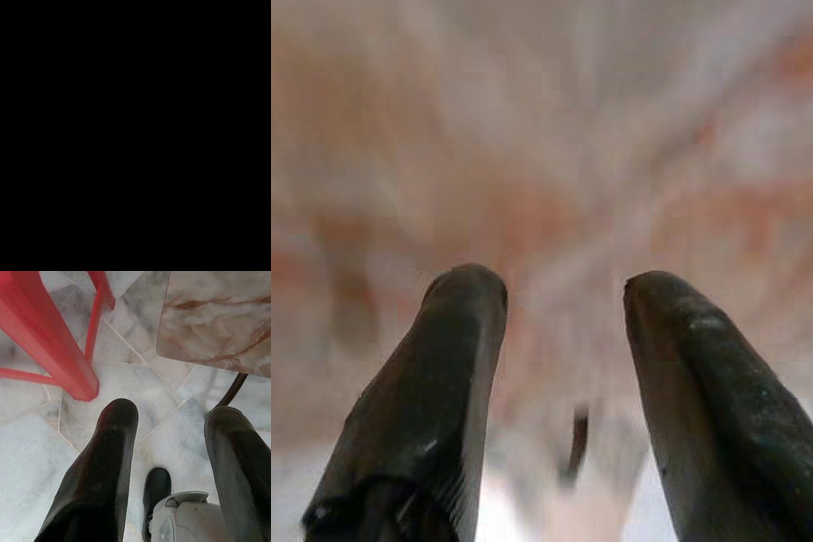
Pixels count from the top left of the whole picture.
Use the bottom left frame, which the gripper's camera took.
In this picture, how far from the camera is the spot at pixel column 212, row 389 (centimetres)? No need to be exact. 68 cm.
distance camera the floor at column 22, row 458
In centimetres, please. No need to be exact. 64 cm.
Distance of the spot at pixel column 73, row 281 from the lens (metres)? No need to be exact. 0.74 m.
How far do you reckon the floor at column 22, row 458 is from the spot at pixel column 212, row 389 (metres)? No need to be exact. 0.56 m.
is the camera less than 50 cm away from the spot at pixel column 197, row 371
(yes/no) No.
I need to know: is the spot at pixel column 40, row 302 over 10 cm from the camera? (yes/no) Yes.
